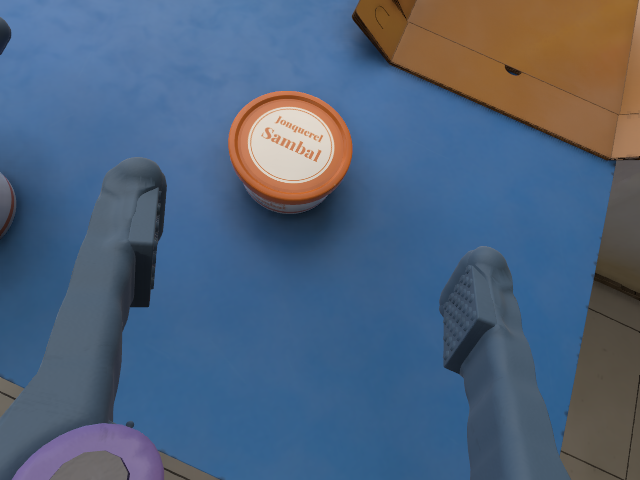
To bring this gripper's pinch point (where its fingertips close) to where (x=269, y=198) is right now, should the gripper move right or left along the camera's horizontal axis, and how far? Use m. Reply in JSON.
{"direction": "left", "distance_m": 0.037}

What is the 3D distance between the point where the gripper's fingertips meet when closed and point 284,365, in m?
0.194

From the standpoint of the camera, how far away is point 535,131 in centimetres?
40.2

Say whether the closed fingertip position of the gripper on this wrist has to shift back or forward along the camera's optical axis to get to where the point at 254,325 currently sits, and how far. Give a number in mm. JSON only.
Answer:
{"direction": "forward", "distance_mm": 171}

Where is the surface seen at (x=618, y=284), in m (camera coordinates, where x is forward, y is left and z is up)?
(1.142, -0.880, -0.131)

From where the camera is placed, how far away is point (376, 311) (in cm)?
32.3

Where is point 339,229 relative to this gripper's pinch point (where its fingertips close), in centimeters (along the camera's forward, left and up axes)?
(20.4, -1.9, 0.9)

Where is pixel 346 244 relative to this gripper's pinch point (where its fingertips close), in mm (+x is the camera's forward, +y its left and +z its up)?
(201, -24, -4)

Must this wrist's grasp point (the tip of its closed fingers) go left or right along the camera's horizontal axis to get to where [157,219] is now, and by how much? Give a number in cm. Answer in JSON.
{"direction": "left", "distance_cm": 4.5}

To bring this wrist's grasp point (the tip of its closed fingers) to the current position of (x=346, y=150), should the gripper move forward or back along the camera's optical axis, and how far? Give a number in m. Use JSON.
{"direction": "forward", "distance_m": 0.173}

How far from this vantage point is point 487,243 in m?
0.356

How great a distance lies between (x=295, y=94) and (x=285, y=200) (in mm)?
94

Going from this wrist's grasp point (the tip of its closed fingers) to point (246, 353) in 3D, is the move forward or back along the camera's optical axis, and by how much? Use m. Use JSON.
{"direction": "forward", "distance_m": 0.164}

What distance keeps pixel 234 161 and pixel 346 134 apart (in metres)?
0.092

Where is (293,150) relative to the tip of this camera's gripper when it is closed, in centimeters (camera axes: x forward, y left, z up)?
(16.8, 1.9, 7.0)

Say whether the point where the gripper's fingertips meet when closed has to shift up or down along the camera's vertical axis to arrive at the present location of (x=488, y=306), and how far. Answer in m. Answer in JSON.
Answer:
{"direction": "down", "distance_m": 0.020}

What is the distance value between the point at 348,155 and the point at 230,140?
92 mm

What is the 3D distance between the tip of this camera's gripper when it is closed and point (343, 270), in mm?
197

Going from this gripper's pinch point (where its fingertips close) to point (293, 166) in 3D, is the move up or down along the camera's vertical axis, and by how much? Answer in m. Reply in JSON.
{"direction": "up", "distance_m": 0.056}

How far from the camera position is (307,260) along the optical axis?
1.076 ft
